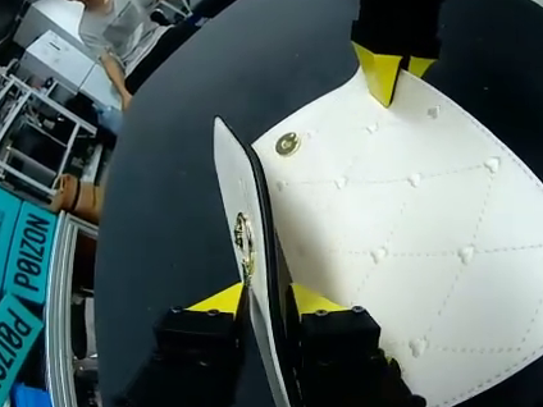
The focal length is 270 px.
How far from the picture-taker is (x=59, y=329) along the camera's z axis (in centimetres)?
54.6

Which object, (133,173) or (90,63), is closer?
(133,173)

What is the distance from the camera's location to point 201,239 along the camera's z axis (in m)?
0.245

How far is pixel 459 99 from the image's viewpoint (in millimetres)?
151

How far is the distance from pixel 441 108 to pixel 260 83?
21.7 cm

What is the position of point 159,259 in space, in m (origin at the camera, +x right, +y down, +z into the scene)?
(-0.121, 0.062, 0.273)

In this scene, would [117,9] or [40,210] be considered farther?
[117,9]

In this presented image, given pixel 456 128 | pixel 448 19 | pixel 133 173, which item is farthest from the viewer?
pixel 133 173

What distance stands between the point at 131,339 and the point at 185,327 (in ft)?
0.823

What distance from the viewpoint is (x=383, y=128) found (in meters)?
0.154

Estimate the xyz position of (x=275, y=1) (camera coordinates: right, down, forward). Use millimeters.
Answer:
(9, -350, 378)

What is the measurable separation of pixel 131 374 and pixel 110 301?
0.370 feet

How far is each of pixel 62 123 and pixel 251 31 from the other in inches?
146.85

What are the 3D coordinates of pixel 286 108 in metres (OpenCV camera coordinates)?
(0.014, -0.091, 0.248)

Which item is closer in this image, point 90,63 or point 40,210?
point 40,210

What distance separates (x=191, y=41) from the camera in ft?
1.754

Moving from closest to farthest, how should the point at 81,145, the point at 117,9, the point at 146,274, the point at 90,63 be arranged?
1. the point at 146,274
2. the point at 117,9
3. the point at 81,145
4. the point at 90,63

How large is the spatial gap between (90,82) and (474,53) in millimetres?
4651

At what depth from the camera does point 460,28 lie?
0.164m

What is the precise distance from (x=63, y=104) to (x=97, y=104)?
57.6 cm

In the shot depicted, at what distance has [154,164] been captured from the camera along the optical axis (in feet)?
1.202

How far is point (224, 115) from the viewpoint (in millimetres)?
304

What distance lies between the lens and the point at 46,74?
8.655 feet
